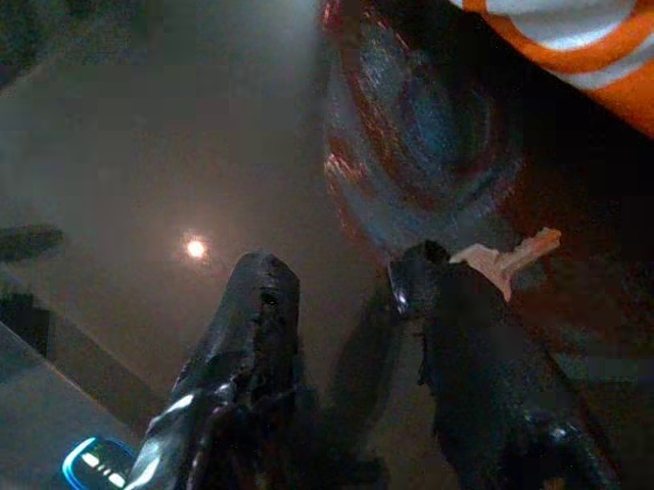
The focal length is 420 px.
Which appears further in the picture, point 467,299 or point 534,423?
point 467,299

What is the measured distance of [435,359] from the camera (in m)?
0.079

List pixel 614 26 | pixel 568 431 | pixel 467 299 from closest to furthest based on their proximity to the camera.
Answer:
pixel 568 431
pixel 467 299
pixel 614 26

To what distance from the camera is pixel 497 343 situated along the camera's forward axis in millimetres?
67

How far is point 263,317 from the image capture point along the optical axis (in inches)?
2.85

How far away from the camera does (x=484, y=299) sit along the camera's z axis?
78 millimetres

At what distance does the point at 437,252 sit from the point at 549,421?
5.0cm

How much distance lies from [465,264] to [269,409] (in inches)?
2.11

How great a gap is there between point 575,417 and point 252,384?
0.046 metres

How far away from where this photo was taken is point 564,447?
5.5 centimetres

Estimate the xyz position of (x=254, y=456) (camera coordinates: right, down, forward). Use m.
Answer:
(-0.010, 0.032, 0.061)

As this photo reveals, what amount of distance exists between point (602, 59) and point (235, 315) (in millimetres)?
145

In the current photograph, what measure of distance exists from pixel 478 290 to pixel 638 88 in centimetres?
10.9

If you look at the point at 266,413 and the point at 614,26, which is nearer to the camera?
the point at 266,413

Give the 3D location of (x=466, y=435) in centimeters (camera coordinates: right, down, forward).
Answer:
(2.3, 3.2, 6.7)

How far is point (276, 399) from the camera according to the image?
66mm

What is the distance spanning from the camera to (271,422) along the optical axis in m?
0.065

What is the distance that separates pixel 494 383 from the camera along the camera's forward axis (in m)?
0.064

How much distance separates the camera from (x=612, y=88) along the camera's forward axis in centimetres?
14.1

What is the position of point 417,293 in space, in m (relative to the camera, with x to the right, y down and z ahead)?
(0.021, 0.012, 0.093)

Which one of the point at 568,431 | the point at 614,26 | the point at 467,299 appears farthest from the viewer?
the point at 614,26
